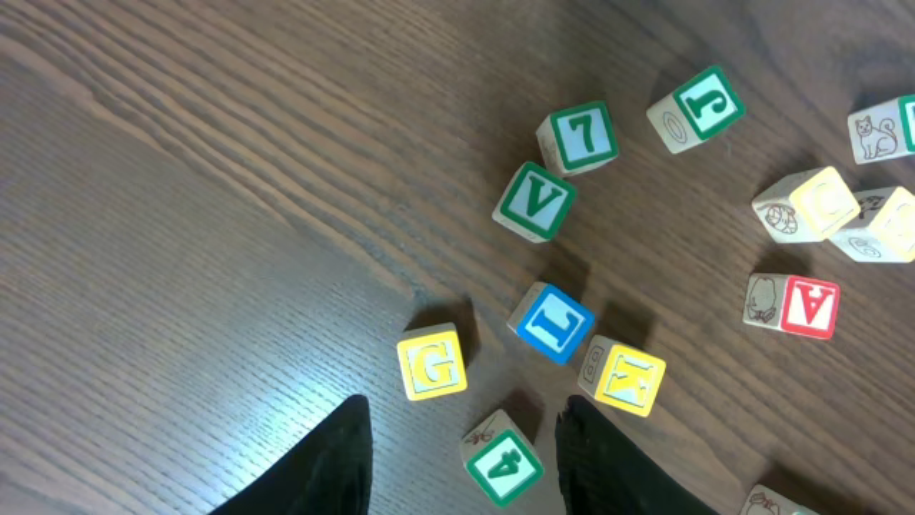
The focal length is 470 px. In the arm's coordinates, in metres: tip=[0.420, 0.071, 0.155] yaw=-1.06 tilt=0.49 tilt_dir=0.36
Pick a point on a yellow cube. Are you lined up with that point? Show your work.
Yellow cube: at (433, 372)
Spot straight below the gripper: (437, 335)
Gap right in the image ~ -0.002 m
Gap up in the image ~ -0.018 m
Image right, in the arm's axes = (cos(yaw), sin(yaw)) = (cos(-1.06), sin(-1.06)) = (0.489, -0.872)
Image up, in the arm's axes = (-sin(yaw), cos(yaw)) = (0.872, 0.489)
Move = gap right * image right + gap up * image up = -0.002 * (0.489, -0.872) + (-0.018) * (0.872, 0.489) = (-0.017, -0.007) m
Goal = tip + move = (0.420, 0.071) + (-0.017, -0.007) = (0.403, 0.064) m
Distance to move = sqrt((-0.017)**2 + (-0.007)**2) = 0.018 m
Lined up (within 0.02 m)? 0.018 < 0.02, so yes
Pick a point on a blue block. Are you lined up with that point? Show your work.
Blue block: at (558, 322)
Spot straight below the gripper: (437, 335)
Gap right in the image ~ 0.060 m
Gap up in the image ~ 0.007 m
Image right, in the arm's axes = (cos(yaw), sin(yaw)) = (cos(-1.06), sin(-1.06)) = (0.489, -0.872)
Image up, in the arm's axes = (-sin(yaw), cos(yaw)) = (0.872, 0.489)
Move = gap right * image right + gap up * image up = 0.060 * (0.489, -0.872) + 0.007 * (0.872, 0.489) = (0.035, -0.049) m
Goal = tip + move = (0.420, 0.071) + (0.035, -0.049) = (0.455, 0.022) m
Distance to move = sqrt(0.035**2 + (-0.049)**2) = 0.060 m
Lined up (within 0.02 m)? 0.060 >= 0.02, so no
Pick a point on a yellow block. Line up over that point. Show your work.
Yellow block: at (634, 369)
Spot straight below the gripper: (437, 335)
Gap right in the image ~ 0.098 m
Gap up in the image ~ -0.017 m
Image right, in the arm's axes = (cos(yaw), sin(yaw)) = (cos(-1.06), sin(-1.06)) = (0.489, -0.872)
Image up, in the arm's axes = (-sin(yaw), cos(yaw)) = (0.872, 0.489)
Move = gap right * image right + gap up * image up = 0.098 * (0.489, -0.872) + (-0.017) * (0.872, 0.489) = (0.033, -0.094) m
Goal = tip + move = (0.420, 0.071) + (0.033, -0.094) = (0.453, -0.023) m
Distance to move = sqrt(0.033**2 + (-0.094)**2) = 0.100 m
Lined up to begin with (within 0.02 m)? 0.100 >= 0.02, so no
